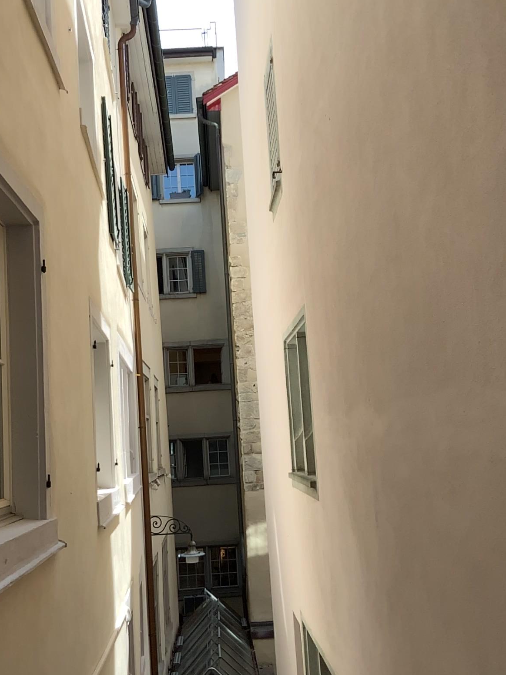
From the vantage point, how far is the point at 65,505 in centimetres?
394

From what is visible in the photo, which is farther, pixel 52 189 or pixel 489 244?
pixel 52 189

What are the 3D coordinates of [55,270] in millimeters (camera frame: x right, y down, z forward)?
(-1123, -377, 3937)

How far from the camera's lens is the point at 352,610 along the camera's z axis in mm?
3993

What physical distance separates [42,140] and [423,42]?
86.9 inches

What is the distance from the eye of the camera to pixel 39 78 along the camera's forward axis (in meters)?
3.80

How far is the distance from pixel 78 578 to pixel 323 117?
3.10 meters

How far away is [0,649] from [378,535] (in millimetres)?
1777

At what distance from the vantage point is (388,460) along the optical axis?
3.15 meters

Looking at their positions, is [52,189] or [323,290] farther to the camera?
[323,290]

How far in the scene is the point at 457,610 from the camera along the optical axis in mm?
2312

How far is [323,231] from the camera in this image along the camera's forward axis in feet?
14.4

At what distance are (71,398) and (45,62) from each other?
1.98 metres

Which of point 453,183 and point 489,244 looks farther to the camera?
point 453,183

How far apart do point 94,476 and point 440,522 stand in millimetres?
2987

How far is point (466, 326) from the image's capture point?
84.3 inches

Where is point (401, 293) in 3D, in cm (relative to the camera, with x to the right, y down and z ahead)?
(59, -17, 281)

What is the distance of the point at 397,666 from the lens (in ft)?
10.1

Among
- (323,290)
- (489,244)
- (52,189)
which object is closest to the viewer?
(489,244)

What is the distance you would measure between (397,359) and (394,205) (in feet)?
2.05

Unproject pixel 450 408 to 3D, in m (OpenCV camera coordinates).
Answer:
(0.66, 0.24, 2.32)

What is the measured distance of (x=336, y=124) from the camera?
3835 millimetres

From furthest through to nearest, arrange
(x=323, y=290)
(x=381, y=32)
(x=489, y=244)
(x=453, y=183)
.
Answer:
(x=323, y=290) > (x=381, y=32) > (x=453, y=183) > (x=489, y=244)
